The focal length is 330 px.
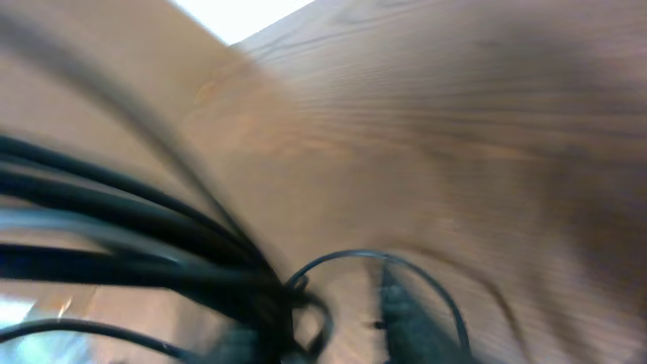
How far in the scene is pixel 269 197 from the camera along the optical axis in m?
0.428

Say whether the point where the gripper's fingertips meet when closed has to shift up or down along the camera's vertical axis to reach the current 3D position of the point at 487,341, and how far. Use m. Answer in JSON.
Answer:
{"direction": "down", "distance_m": 0.059}

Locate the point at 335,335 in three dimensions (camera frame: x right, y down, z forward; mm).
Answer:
(12, 125, 263)

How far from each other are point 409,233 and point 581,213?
11.0 cm

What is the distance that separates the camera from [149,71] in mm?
820

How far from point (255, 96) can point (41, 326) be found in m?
0.717

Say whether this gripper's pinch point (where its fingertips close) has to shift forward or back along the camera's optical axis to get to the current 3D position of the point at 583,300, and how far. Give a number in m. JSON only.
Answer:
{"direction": "forward", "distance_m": 0.073}

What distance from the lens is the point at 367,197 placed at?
307 mm

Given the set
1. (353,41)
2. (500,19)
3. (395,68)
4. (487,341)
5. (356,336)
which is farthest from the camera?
(353,41)

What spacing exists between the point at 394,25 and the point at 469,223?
0.288 metres

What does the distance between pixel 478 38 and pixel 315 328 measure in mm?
298

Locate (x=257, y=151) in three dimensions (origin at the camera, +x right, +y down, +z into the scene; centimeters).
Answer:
(-9.9, -4.6, 51.4)

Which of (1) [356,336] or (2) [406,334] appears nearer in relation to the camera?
(2) [406,334]

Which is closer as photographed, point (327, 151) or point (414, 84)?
point (414, 84)

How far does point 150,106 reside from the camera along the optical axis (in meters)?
0.831

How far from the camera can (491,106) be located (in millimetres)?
259

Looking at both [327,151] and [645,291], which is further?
[327,151]

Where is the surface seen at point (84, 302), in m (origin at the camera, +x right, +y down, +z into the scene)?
(-0.570, 0.296, 0.783)

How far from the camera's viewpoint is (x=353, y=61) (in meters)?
0.437

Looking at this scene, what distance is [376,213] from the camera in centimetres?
29.1

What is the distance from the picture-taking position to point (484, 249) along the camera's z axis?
0.702ft

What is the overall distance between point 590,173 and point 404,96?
181 mm

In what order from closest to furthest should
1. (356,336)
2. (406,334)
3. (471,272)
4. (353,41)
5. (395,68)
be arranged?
(406,334) < (471,272) < (356,336) < (395,68) < (353,41)

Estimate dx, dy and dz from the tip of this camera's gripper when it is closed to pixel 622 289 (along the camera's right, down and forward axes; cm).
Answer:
(14.9, 1.9, 6.6)

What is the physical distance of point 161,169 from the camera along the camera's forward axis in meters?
0.860

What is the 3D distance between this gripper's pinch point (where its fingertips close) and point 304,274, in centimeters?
23.1

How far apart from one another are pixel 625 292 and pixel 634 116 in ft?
0.337
